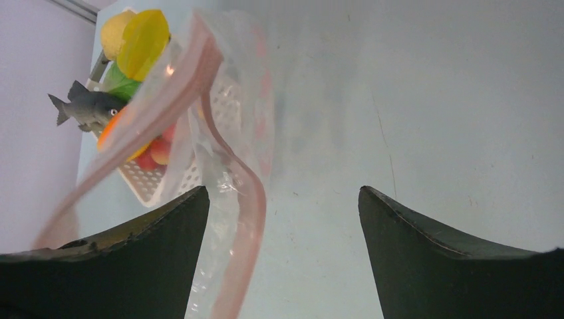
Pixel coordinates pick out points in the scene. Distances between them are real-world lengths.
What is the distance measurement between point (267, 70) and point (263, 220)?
0.215m

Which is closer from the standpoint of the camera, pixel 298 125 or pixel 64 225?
pixel 298 125

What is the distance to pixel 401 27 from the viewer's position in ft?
1.082

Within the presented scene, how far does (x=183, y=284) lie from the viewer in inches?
4.47

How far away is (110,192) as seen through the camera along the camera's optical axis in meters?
0.561

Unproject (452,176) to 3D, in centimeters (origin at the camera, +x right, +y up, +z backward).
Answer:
(16.7, -1.6, -28.2)

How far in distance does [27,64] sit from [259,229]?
2.097 ft

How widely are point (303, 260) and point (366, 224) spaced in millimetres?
227

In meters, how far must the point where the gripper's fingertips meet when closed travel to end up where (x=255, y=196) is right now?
0.246

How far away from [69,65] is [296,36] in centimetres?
59.8

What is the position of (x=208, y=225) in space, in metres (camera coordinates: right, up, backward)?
(-0.111, -0.095, -0.417)

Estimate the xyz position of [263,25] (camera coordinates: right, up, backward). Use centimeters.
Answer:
(-3.1, 20.6, -43.4)

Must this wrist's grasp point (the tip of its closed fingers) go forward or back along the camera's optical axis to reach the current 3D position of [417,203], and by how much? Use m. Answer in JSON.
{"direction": "forward", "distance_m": 0.144}

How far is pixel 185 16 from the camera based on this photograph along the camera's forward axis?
0.529 meters

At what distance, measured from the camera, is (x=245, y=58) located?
427 millimetres

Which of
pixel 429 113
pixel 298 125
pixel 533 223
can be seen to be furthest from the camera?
pixel 298 125

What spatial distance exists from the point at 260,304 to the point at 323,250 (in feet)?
0.371

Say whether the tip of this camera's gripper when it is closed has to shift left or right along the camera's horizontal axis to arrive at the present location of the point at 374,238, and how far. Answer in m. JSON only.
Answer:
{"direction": "right", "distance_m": 0.040}

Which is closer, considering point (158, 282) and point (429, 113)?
point (158, 282)

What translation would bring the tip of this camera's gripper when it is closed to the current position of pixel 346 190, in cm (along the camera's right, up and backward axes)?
(7.3, -1.7, -18.2)

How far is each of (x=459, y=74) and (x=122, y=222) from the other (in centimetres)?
57.4

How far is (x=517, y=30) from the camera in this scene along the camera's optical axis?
10.79 inches

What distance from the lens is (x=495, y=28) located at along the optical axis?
11.16 inches

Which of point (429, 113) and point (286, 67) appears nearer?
point (429, 113)

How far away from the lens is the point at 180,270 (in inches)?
4.36

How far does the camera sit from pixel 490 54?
11.10 inches

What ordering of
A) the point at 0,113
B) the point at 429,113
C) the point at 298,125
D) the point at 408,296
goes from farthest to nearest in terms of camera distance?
the point at 0,113
the point at 298,125
the point at 429,113
the point at 408,296
